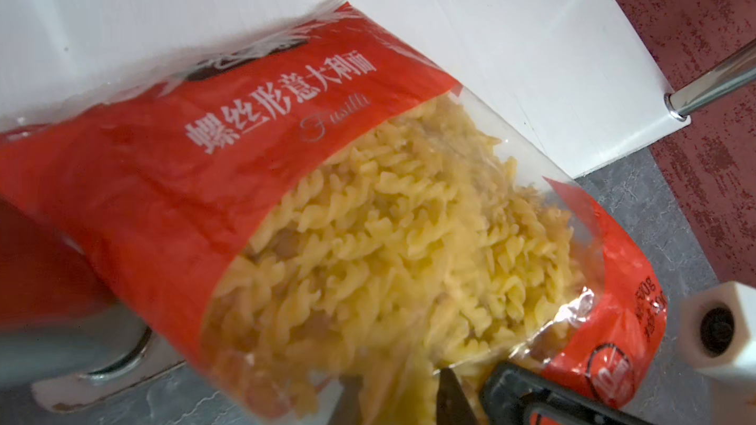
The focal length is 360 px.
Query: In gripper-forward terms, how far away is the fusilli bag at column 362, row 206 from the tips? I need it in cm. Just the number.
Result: 2.6
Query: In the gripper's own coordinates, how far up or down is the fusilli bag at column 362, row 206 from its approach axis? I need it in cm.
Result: 3.9 up
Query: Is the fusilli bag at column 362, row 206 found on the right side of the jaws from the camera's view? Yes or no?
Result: No.
